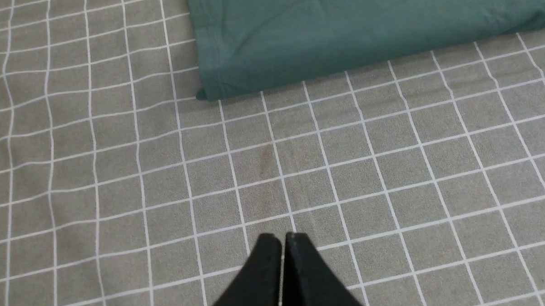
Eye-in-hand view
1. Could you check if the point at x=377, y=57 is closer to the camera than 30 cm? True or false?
false
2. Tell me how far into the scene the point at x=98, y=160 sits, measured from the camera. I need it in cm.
44.7 cm
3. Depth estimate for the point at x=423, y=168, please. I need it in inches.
16.2 in
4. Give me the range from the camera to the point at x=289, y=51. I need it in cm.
45.5 cm
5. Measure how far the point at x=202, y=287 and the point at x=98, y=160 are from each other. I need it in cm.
18.2 cm
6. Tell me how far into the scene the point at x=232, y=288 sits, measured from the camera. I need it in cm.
8.3 cm
